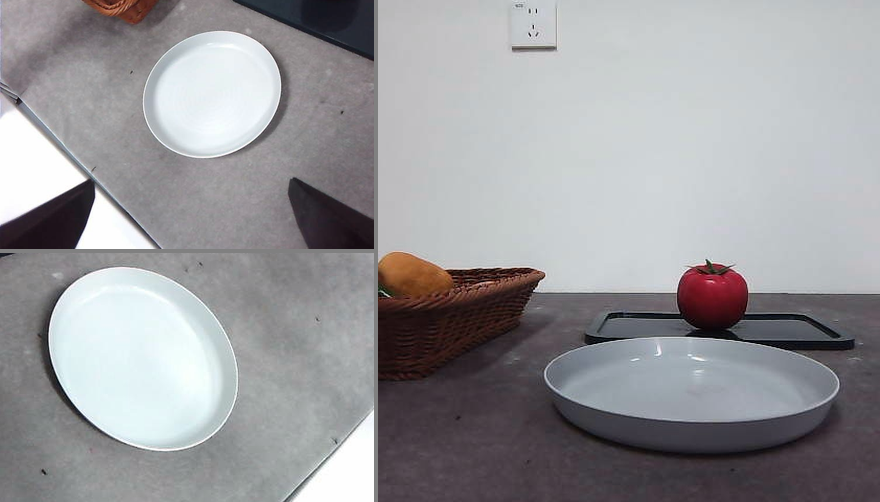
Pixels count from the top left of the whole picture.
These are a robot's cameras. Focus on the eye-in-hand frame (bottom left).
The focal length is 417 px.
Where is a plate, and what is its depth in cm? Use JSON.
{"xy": [142, 355], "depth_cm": 40.0}
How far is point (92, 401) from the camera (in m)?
0.361
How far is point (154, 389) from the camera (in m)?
0.393
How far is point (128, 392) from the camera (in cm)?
38.0
